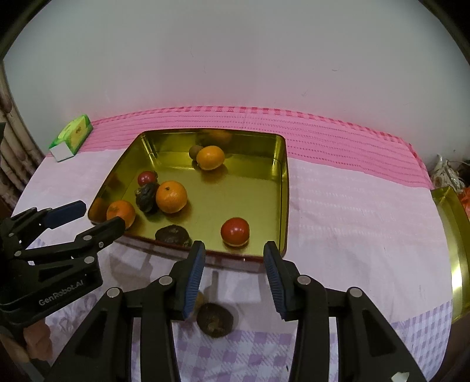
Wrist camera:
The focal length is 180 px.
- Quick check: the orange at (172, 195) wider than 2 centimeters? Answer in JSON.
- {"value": true}
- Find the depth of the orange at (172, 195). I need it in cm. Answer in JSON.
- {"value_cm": 20.8}
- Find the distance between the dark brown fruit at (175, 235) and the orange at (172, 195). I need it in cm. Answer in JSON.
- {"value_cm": 5.1}
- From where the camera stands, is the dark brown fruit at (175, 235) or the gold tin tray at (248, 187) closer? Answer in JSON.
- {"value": "dark brown fruit"}
